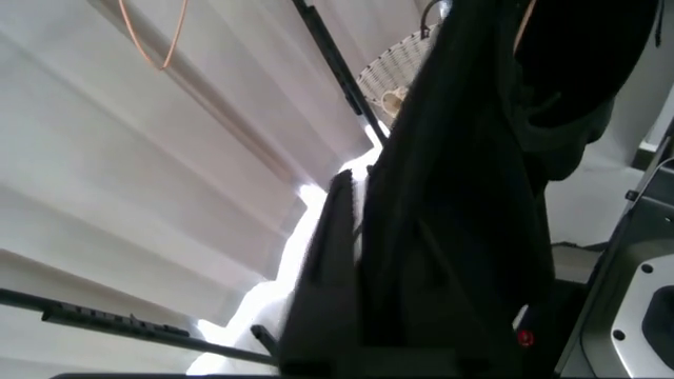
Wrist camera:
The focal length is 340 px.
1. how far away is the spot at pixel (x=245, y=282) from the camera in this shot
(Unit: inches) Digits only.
49.6
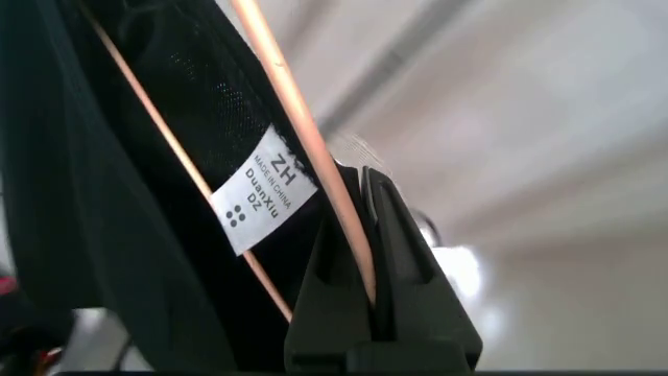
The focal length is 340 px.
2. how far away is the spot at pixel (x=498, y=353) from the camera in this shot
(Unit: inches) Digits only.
45.0
